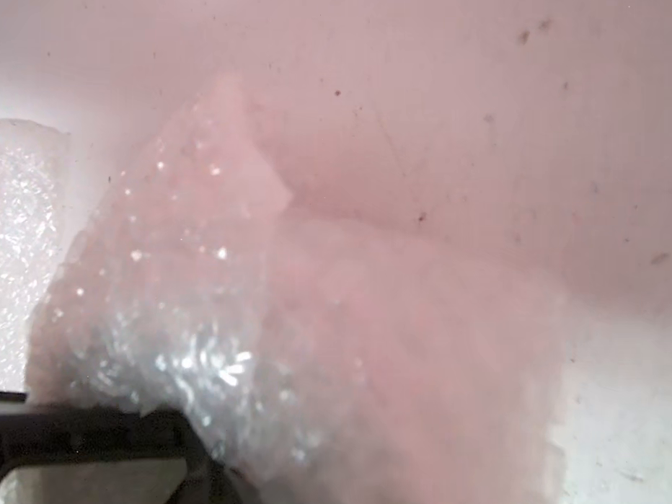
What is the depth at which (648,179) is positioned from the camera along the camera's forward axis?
145 mm

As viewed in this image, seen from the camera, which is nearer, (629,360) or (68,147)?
(629,360)

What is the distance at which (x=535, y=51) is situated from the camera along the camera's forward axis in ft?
0.483

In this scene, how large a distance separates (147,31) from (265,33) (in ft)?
0.183

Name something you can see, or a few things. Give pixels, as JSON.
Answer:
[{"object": "wrap", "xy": [178, 303]}]

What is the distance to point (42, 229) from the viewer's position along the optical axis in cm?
21.3

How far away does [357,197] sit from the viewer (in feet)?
0.546

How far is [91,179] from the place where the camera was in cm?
20.0

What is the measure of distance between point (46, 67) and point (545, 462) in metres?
0.241

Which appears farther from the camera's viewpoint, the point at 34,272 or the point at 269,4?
the point at 34,272

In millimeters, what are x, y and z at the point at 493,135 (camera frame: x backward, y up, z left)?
(-153, 33, -44)

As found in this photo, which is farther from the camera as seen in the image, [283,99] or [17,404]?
[283,99]

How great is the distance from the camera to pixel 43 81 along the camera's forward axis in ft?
0.670

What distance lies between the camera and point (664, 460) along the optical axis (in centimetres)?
15.3

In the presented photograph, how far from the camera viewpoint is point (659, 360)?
15.0 cm

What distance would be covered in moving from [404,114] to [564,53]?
0.144ft

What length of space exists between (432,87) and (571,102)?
0.036 metres

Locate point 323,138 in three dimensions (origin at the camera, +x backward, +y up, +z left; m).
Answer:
(-0.167, 0.037, 0.005)
